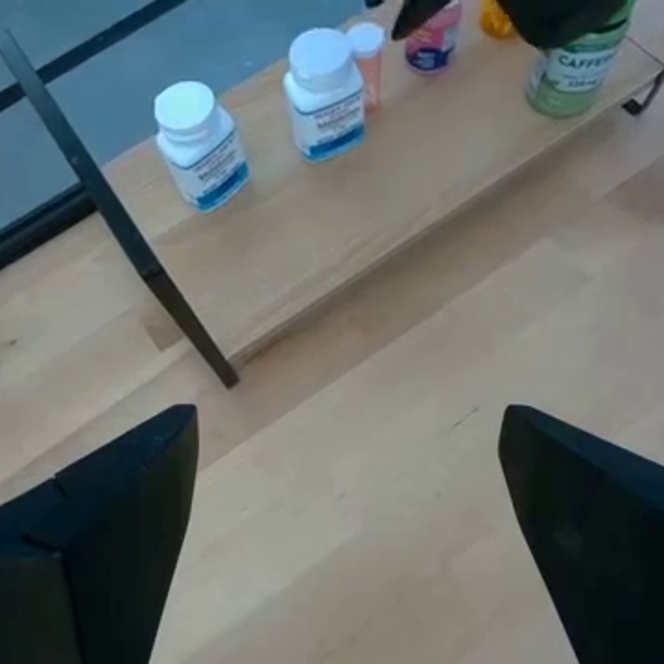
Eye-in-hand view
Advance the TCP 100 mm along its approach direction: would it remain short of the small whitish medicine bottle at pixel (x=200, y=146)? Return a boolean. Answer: true
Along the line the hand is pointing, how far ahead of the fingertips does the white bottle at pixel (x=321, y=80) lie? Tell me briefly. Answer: About 316 mm, forward only.
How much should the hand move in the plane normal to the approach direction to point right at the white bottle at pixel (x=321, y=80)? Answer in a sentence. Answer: Aligning the claw with the white bottle at pixel (x=321, y=80) in gripper coordinates takes 7 mm to the right and 80 mm up.
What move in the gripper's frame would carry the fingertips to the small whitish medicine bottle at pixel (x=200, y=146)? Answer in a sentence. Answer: It's 71 mm to the left, 40 mm up and 305 mm forward in the gripper's frame.
